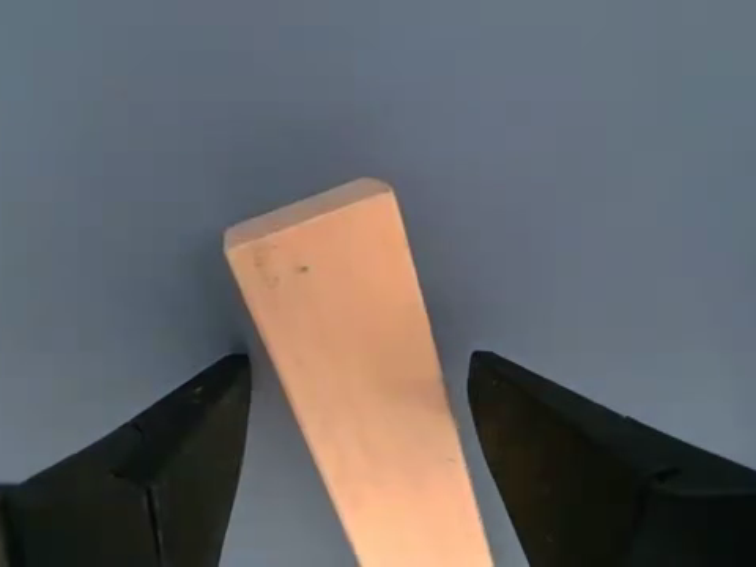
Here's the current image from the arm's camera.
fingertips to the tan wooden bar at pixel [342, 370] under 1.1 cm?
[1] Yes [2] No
2
